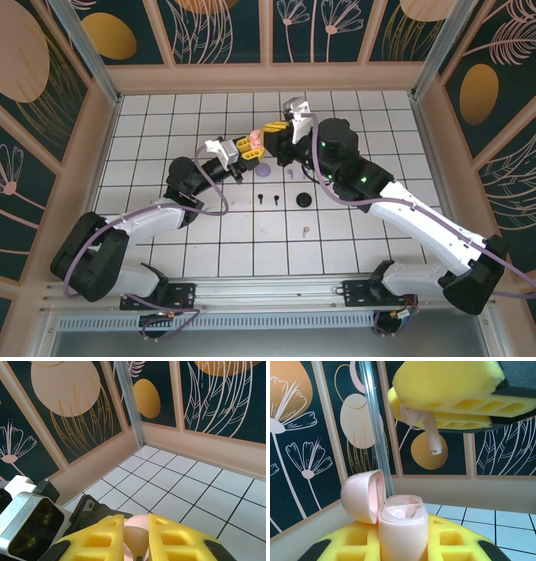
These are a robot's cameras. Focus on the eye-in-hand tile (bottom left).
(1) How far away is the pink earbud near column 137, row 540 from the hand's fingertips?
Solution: ~0.01 m.
